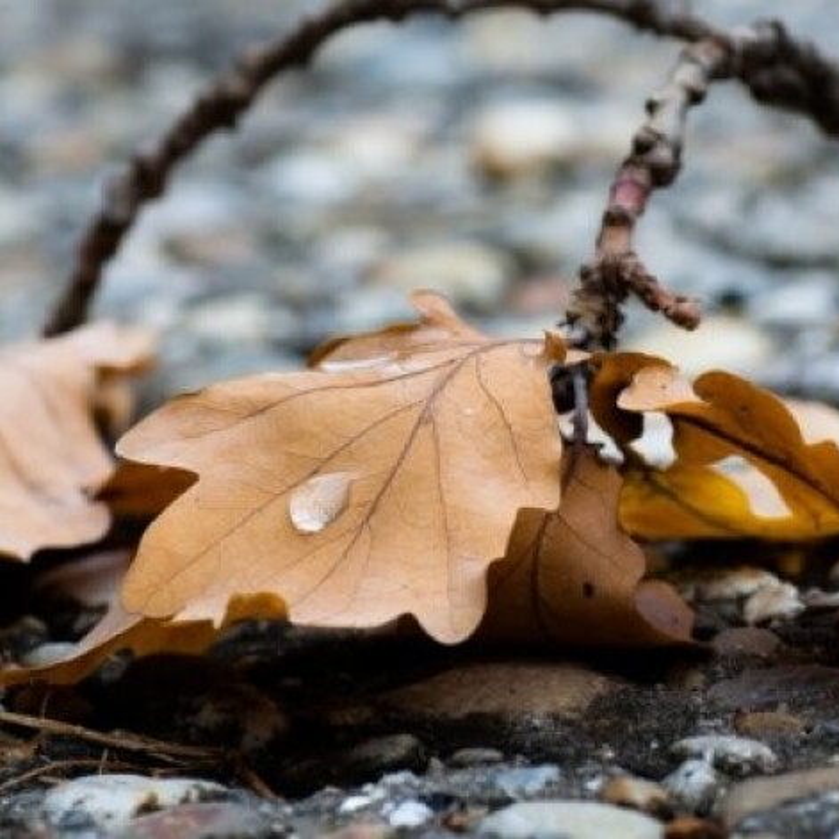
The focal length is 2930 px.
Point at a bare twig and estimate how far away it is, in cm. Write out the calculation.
Pixel: (631, 205)
Edges: (595, 348), (706, 38)
Apparent size = sqrt((706 - 595)^2 + (348 - 38)^2) = 329 px
Physical size ≈ 4.4 cm
Depth = focal length * physical size / apparent size = 2930 * 4.4 / 329 = 39.2 cm
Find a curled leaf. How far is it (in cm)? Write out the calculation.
Pixel: (581, 572)
Edges: (537, 510), (631, 645)
Apparent size = sqrt((631 - 537)^2 + (645 - 510)^2) = 165 px
Physical size ≈ 2.1 cm
Depth = focal length * physical size / apparent size = 2930 * 2.1 / 165 = 37.3 cm
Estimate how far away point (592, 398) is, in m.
0.372
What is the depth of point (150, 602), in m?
0.346
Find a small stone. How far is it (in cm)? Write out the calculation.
Pixel: (501, 690)
Edges: (385, 697), (611, 684)
Apparent size = sqrt((611 - 385)^2 + (697 - 684)^2) = 226 px
Physical size ≈ 2.8 cm
Depth = focal length * physical size / apparent size = 2930 * 2.8 / 226 = 36.3 cm
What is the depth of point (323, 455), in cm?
35.7
